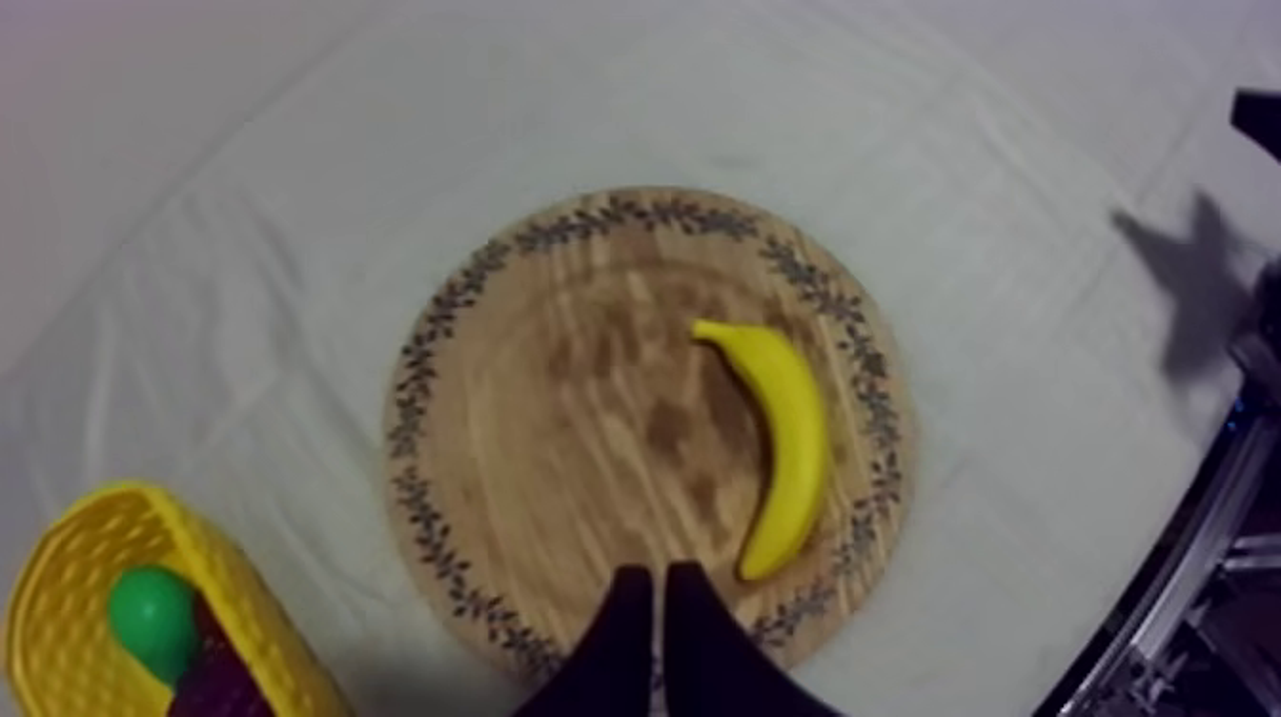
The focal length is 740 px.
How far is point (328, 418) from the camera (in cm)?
47.6
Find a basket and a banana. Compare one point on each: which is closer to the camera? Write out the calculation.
Basket: pixel (79, 574), depth ≈ 37.2 cm
Banana: pixel (782, 443), depth ≈ 42.0 cm
Comparison: 37.2 < 42.0
Closer to the camera: basket
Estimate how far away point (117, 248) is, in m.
0.490
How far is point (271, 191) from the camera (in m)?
0.533
